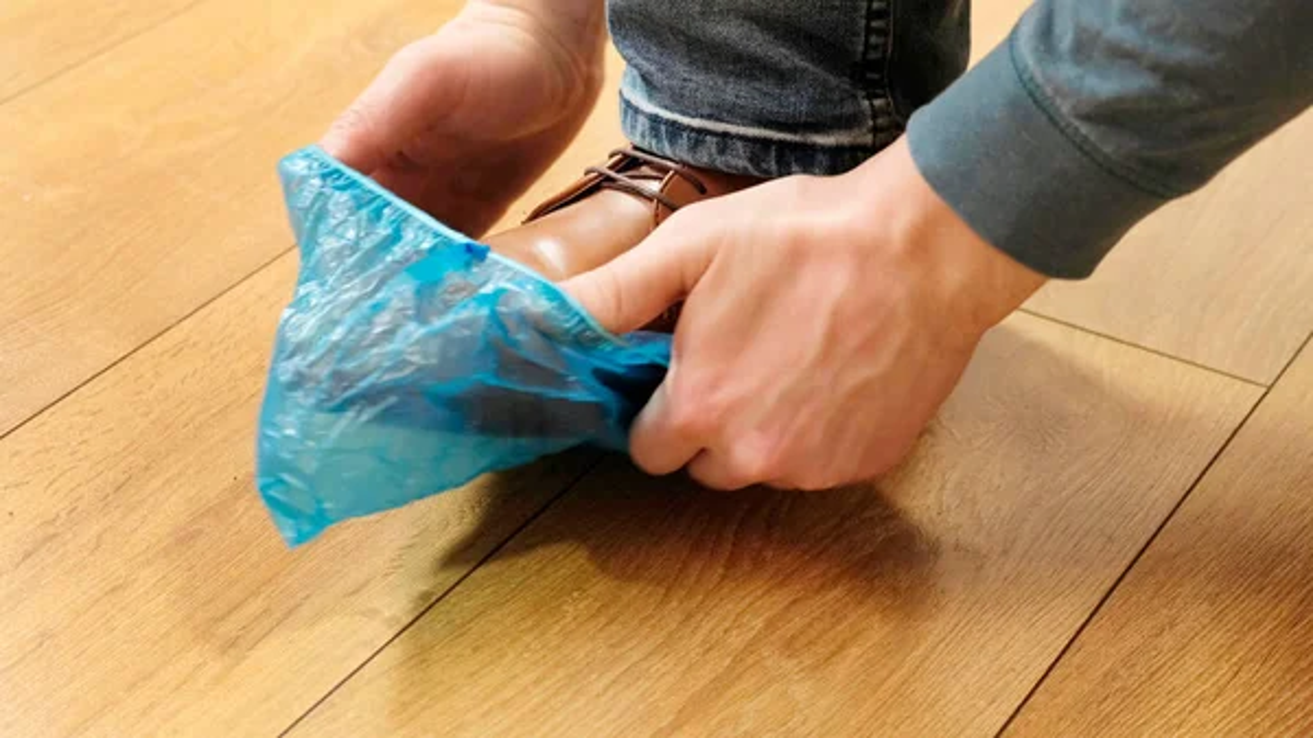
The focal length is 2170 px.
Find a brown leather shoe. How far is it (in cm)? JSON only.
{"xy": [609, 213], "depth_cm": 103.4}
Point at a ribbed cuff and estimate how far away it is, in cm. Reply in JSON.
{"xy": [1023, 169], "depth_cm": 85.4}
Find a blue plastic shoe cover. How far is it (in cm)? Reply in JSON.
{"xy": [423, 362], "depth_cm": 91.6}
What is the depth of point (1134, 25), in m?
0.821
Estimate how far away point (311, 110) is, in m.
1.351
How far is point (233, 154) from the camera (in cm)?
130.3
